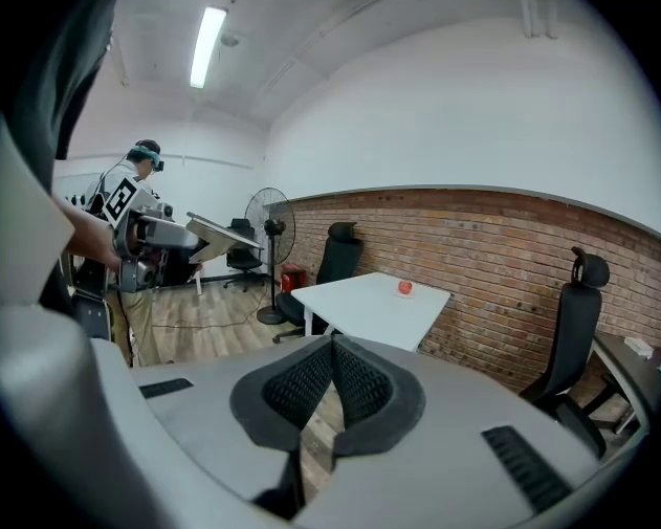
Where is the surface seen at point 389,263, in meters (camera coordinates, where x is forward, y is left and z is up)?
(1.267, -0.485, 0.008)

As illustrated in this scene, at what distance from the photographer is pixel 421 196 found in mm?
1014

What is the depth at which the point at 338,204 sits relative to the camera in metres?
1.620

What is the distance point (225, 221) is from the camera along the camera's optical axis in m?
2.592

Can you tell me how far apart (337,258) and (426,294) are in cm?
82.7

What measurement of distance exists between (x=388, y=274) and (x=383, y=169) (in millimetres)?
845

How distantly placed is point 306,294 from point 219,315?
5.365 feet

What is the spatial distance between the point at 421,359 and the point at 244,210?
3.405 meters

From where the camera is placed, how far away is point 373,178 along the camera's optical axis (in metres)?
1.141

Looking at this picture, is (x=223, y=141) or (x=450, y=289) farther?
(x=223, y=141)

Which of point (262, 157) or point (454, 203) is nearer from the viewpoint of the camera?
point (454, 203)

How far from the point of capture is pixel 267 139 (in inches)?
105.50

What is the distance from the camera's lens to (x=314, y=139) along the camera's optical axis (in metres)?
1.613

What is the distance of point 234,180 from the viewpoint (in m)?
2.512

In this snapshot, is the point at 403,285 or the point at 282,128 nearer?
the point at 403,285

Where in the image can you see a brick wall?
[500, 268]

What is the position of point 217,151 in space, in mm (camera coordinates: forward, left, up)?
(2143, 2066, 2046)

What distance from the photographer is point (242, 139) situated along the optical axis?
236.2 cm
